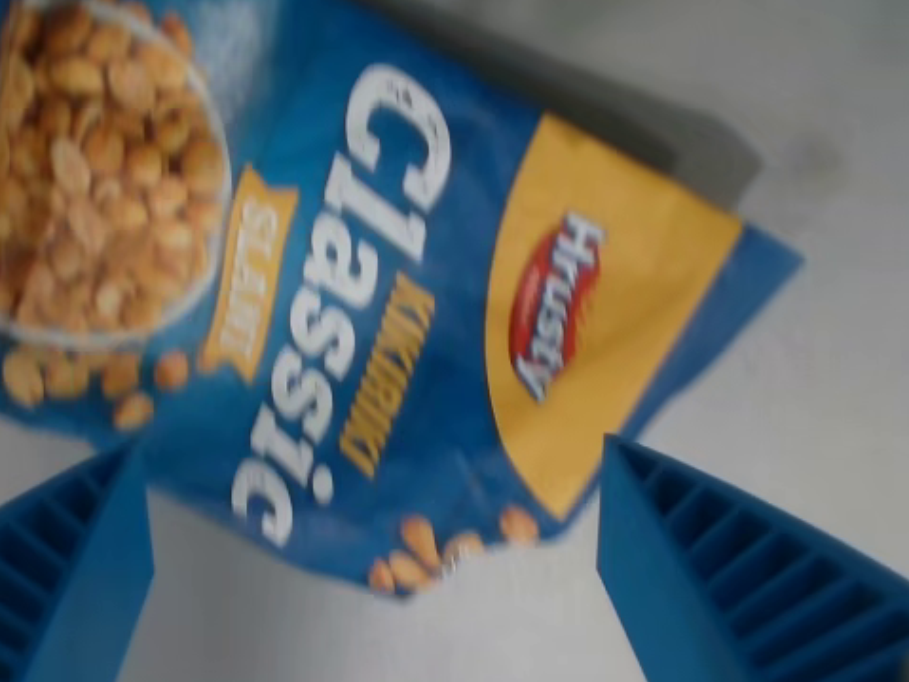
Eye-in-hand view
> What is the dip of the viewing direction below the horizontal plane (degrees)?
73
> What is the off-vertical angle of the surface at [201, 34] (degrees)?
85
